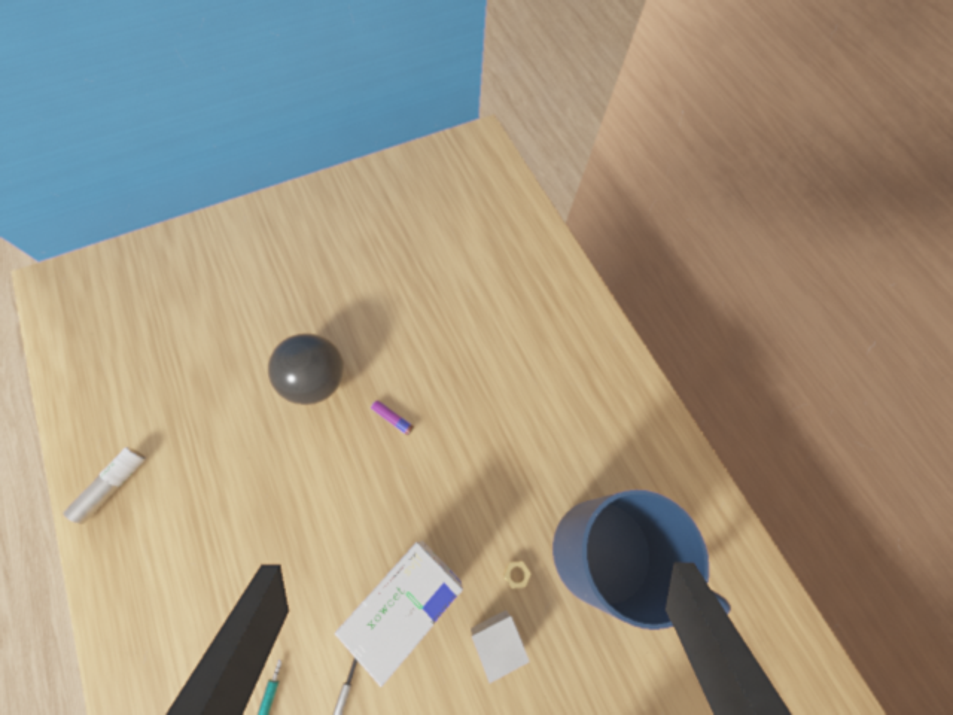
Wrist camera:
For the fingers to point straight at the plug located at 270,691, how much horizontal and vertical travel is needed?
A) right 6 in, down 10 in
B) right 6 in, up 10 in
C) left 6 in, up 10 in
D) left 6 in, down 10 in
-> D) left 6 in, down 10 in
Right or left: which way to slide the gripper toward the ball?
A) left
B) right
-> A) left
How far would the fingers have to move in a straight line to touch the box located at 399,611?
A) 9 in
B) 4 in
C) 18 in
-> A) 9 in
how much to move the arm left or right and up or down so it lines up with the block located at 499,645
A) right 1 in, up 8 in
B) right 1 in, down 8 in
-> B) right 1 in, down 8 in
